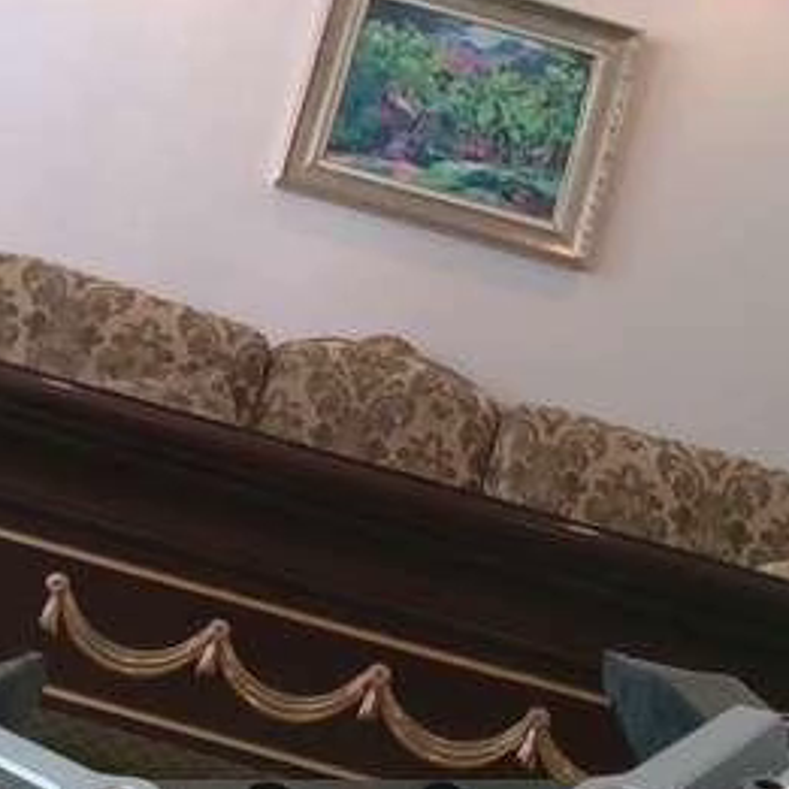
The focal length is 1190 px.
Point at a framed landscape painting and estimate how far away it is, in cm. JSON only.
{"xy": [461, 110], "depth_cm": 298.0}
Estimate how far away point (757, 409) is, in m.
2.884
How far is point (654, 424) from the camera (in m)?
2.879
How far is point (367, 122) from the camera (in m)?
2.978
